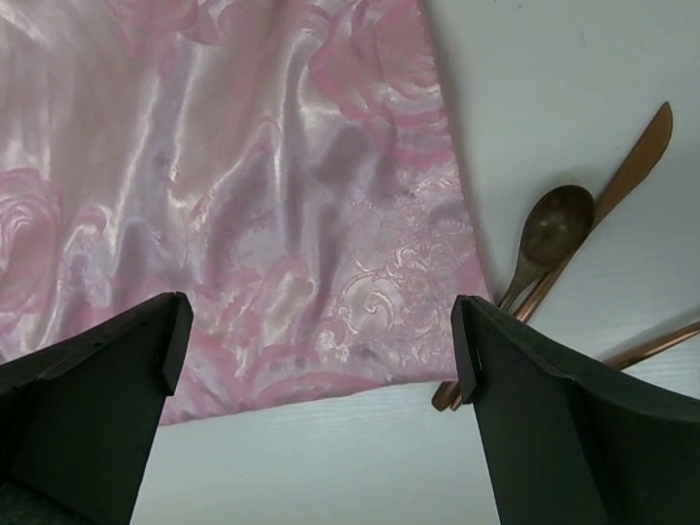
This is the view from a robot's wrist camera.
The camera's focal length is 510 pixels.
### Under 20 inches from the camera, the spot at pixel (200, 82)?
Yes.

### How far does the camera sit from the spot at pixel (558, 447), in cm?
The camera is 8.5 centimetres from the spot at pixel (558, 447).

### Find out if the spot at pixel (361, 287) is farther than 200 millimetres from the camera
Yes.

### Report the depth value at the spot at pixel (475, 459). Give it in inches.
Depth: 13.3 inches.

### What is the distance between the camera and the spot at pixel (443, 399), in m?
0.332 metres.

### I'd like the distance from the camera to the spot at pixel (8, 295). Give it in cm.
About 39.5 centimetres from the camera.

